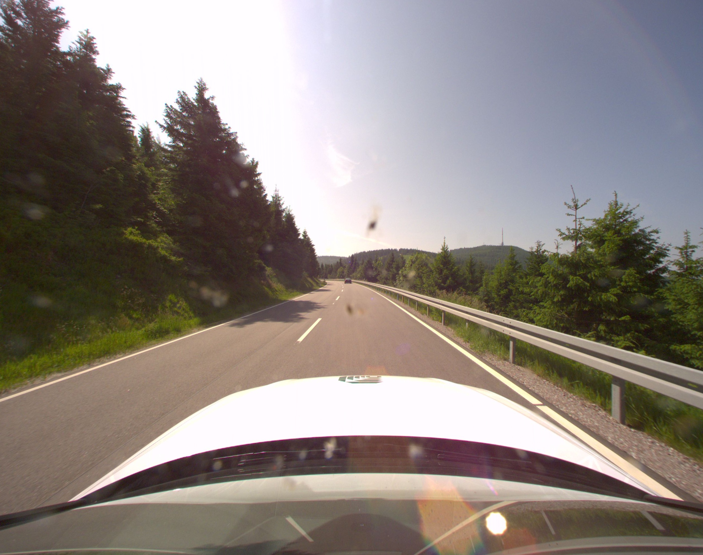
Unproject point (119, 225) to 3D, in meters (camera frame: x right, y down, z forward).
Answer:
(-11.58, -2.42, 12.84)

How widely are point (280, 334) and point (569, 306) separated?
10.9 meters

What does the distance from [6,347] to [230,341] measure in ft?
14.8

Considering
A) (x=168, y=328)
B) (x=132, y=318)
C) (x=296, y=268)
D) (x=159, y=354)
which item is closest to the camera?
(x=159, y=354)

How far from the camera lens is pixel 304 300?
62.7ft

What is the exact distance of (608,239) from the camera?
45.3ft

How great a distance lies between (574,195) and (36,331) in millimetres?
17616

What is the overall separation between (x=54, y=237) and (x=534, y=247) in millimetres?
30101

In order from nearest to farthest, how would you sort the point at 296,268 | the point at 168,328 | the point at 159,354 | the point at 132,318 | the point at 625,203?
1. the point at 159,354
2. the point at 168,328
3. the point at 132,318
4. the point at 625,203
5. the point at 296,268

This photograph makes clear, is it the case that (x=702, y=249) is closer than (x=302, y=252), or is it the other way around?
(x=702, y=249)

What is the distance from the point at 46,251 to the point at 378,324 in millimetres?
11006

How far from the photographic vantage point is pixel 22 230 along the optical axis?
7.98 m

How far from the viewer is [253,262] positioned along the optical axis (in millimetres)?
20678

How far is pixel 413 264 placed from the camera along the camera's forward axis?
130 ft

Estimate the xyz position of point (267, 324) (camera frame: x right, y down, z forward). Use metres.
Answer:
(-3.15, 1.69, 9.30)

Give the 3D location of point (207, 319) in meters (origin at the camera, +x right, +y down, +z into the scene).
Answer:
(-6.00, 1.72, 10.62)

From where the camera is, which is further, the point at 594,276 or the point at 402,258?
the point at 402,258

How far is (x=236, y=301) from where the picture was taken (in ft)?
55.0

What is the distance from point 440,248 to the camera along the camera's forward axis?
27.0m

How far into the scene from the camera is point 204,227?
1736 cm

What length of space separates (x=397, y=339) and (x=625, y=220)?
1634 cm

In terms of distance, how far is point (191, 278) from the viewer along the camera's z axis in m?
14.7
